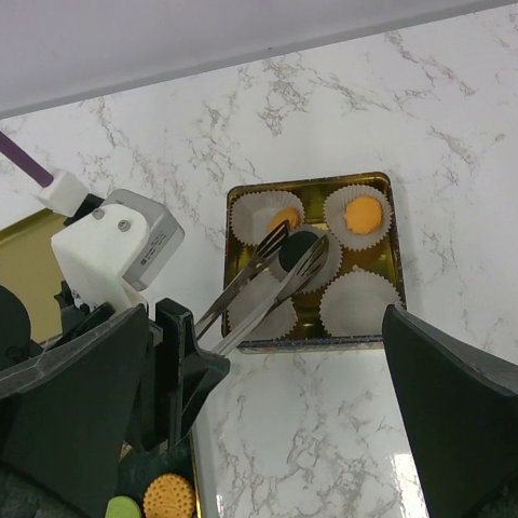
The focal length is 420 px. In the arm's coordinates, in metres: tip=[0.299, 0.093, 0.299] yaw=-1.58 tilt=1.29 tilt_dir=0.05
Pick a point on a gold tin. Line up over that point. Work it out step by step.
Gold tin: at (381, 259)
Where the gripper would land: (328, 398)
Error right in the image ≈ 0.063 m
Error up in the image ≈ 0.127 m
Image right, in the arm's axes = (cos(yaw), sin(yaw)) = (cos(-1.58), sin(-1.58)) = (-0.009, -1.000)
Image up, in the arm's axes = (-sin(yaw), cos(yaw)) = (1.000, -0.009)
Move = error right × image right + error up × image up = 0.063 × (-0.009, -1.000) + 0.127 × (1.000, -0.009) = (0.126, -0.064) m
Goal = tip + move = (0.299, 0.093) + (0.126, -0.064) = (0.425, 0.029) m
Distance to move = √(0.126² + (-0.064)²) = 0.141 m
Lined up before the move (within 0.02 m)? 0.141 ≥ 0.02, so no
